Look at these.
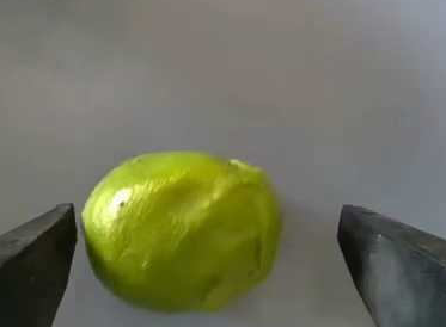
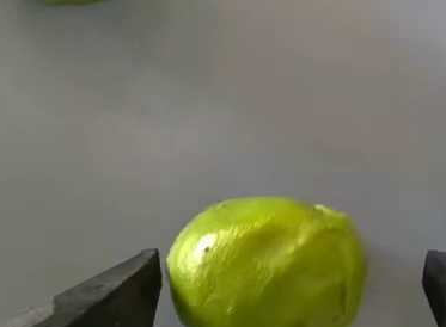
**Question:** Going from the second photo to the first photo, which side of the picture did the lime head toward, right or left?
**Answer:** Left

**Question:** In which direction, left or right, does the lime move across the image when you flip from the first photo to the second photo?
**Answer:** Right

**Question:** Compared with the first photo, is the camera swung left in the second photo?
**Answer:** Yes

